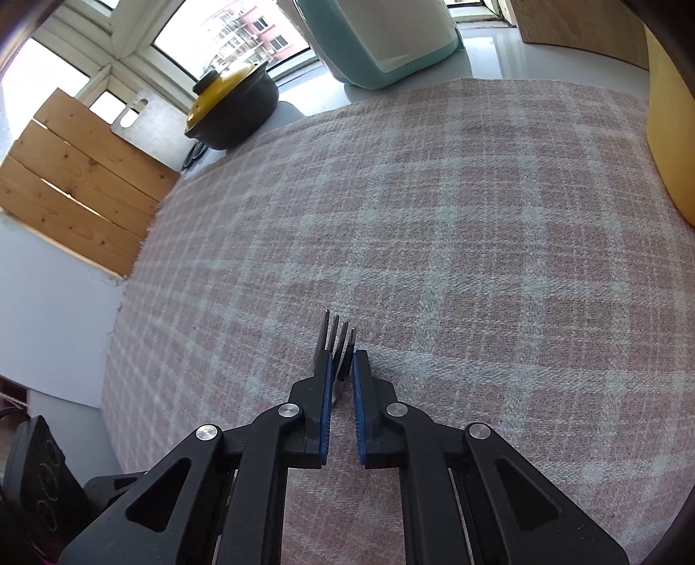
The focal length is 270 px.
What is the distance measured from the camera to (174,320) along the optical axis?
24.5cm

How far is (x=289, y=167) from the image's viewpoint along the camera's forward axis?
0.749ft

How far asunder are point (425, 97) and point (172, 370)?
0.342 metres

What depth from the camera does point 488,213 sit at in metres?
0.119

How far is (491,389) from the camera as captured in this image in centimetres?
9.3

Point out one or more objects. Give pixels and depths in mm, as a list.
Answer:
- fork [335, 343]: 137 mm

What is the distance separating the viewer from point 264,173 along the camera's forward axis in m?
0.250

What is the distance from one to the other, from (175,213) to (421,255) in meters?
0.426

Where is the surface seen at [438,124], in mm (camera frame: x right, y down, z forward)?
(69, -117, 156)

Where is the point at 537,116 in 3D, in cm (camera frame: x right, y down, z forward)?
(13.3, -11.8, 11.7)

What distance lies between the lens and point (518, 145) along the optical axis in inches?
4.72

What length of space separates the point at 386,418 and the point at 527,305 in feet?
0.254

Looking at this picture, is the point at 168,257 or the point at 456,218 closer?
the point at 456,218

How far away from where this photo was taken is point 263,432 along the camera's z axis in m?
0.068

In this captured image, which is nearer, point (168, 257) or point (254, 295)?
point (254, 295)

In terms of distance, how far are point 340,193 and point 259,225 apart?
80 mm

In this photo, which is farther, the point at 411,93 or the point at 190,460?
the point at 411,93

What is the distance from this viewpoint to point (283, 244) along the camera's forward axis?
0.619 feet
